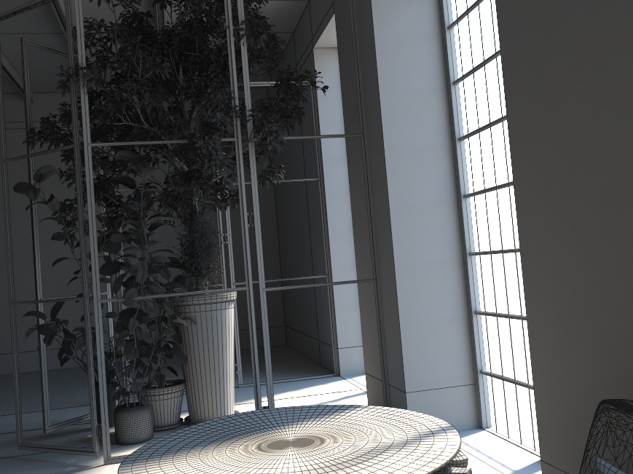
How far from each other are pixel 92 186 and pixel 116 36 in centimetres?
139

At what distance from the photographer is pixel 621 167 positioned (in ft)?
7.41

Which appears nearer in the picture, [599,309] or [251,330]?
[599,309]

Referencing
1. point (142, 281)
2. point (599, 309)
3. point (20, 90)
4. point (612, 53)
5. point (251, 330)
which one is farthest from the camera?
point (20, 90)

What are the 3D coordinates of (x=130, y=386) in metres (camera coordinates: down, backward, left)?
(1.60, -6.86, 1.99)

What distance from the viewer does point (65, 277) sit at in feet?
32.8

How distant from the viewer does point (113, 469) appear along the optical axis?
4366 millimetres

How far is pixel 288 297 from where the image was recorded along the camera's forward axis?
33.4ft

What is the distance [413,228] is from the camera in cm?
468

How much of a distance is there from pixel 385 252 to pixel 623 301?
2566mm

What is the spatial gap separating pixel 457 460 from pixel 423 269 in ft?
5.60

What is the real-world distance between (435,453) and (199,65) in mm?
4056

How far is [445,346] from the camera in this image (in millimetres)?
4675

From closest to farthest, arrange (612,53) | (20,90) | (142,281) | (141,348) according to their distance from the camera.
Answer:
(612,53) < (142,281) < (141,348) < (20,90)

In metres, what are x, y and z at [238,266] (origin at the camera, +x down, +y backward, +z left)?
(0.49, -10.60, 1.28)

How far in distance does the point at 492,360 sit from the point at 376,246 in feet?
3.90

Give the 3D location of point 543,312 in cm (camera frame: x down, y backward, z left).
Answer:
(33, -280, -98)

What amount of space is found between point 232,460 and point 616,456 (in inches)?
68.2

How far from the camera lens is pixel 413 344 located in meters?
4.62

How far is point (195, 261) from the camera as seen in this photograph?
17.9ft

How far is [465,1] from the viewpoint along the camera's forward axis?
4.51m

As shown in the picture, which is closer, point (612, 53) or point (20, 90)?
point (612, 53)

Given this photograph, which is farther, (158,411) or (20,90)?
(20,90)
